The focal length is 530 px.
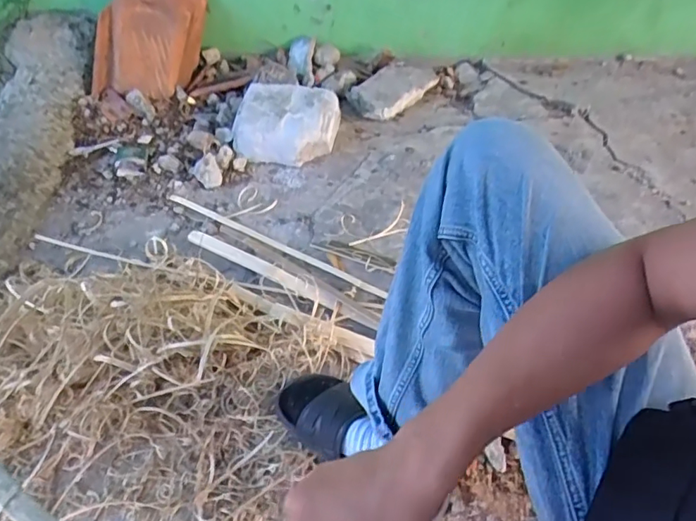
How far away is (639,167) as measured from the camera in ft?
3.897

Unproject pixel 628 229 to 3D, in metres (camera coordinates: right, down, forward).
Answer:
(0.559, -0.062, 1.060)

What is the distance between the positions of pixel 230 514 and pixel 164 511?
3.63 inches

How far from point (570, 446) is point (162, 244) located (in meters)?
0.868

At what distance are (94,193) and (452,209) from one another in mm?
1009

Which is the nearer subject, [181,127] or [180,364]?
[180,364]

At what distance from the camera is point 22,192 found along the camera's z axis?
3.868 feet

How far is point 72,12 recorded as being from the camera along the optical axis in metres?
1.540

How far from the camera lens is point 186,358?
2.834ft

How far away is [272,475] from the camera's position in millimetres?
779

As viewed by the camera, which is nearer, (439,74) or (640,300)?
(640,300)

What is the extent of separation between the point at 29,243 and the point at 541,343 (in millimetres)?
1097

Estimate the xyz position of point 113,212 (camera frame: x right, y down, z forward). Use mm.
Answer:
(-526, -108, 1192)

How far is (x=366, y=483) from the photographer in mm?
346

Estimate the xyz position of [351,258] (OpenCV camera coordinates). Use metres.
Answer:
(0.006, -0.003, 1.054)

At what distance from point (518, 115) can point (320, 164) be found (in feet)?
1.703

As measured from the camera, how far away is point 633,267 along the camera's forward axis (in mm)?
383

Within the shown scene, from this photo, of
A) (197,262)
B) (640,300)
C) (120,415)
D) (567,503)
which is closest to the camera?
(640,300)

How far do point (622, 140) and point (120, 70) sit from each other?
1.280 metres

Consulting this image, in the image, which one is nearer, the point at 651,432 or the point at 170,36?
the point at 651,432

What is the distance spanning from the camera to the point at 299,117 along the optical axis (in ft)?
4.145

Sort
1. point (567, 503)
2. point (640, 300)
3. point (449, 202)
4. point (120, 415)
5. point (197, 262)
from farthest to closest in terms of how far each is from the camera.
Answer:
point (197, 262) → point (120, 415) → point (449, 202) → point (567, 503) → point (640, 300)

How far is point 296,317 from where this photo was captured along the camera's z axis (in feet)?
3.042
